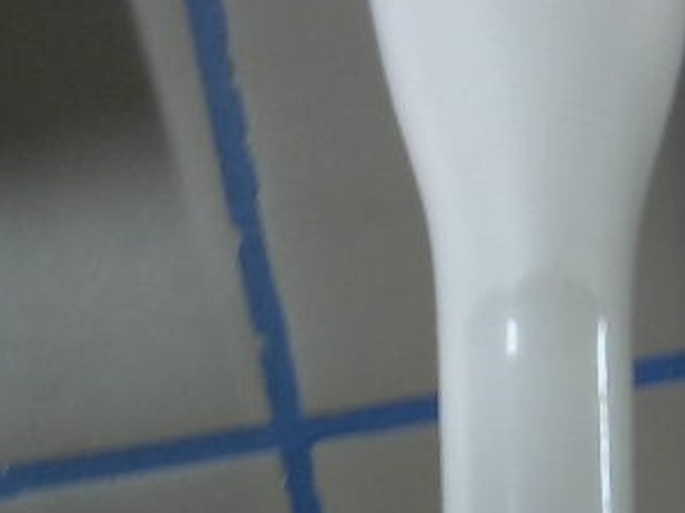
Input: How far does the camera sit from point [408, 369] (cm)? Leave out the unit.
Output: 32.3
Input: What distance separates point [573, 314] from the camera (cm)? Leave out the unit.
Output: 11.6
Input: How far does the camera sit from point [211, 104] (cm)? Leave out the unit.
Output: 30.0
Input: Answer this for the image: point [397, 76] closer to the camera than point [667, 289]? Return a boolean.
Output: True
